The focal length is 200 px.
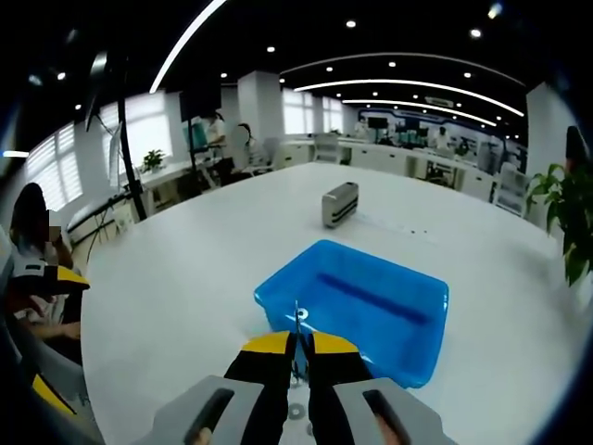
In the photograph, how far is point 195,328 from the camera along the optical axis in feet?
0.62

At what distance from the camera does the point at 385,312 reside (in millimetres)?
199

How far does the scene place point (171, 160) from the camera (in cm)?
343.3

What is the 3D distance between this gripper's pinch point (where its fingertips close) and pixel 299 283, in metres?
0.10

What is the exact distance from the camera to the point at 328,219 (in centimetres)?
37.2

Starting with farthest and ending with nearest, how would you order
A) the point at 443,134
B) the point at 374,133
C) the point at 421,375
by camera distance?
1. the point at 374,133
2. the point at 443,134
3. the point at 421,375

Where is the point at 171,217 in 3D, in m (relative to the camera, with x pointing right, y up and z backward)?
(-0.379, 0.059, -0.496)

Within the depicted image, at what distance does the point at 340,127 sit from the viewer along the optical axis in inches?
221.25

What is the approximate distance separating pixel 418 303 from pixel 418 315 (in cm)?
1.5

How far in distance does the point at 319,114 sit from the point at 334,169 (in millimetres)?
5798

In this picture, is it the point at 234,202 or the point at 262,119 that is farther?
the point at 262,119

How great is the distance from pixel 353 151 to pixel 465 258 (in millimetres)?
2574

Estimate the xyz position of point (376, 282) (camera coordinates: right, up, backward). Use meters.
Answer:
(0.092, -0.053, -0.215)

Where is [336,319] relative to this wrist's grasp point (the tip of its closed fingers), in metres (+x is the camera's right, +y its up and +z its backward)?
(0.038, -0.029, -0.075)

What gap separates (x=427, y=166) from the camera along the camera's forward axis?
3.65 metres

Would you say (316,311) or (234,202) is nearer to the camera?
(316,311)

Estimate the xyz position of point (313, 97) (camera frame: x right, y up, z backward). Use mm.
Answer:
(470, 4419, -5059)

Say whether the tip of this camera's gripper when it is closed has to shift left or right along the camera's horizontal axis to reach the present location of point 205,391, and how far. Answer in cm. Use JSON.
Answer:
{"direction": "left", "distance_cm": 3.5}

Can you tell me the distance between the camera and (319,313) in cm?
20.9

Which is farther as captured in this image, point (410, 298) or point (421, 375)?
point (410, 298)

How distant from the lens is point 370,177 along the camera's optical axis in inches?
29.50

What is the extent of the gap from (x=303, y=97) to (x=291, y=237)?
6164 millimetres

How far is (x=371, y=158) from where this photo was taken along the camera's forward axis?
7.709 ft

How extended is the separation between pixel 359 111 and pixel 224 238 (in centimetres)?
679.7

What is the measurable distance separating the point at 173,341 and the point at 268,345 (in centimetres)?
17.3

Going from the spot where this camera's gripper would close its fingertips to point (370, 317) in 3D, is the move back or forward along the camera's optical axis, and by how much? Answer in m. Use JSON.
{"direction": "forward", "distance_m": 0.072}

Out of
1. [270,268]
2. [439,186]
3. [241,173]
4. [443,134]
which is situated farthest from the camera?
[443,134]
